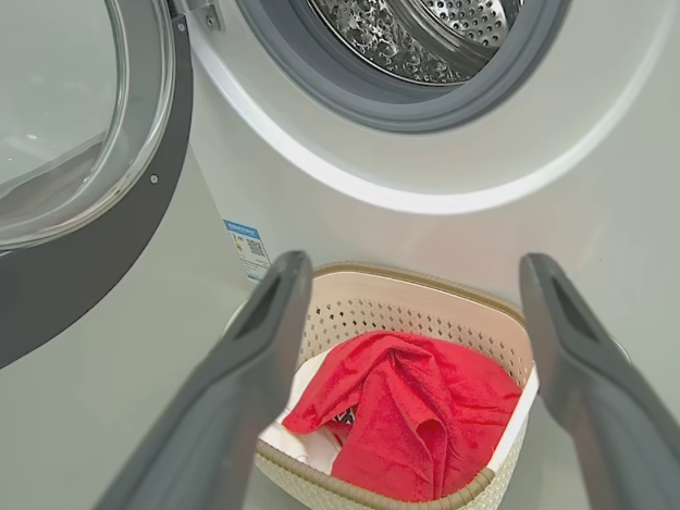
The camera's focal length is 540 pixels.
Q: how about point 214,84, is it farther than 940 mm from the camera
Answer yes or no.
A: No.
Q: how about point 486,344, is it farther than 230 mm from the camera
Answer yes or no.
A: Yes.
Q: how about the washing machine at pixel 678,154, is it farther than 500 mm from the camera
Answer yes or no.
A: No.
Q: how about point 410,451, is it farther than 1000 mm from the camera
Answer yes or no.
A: No.
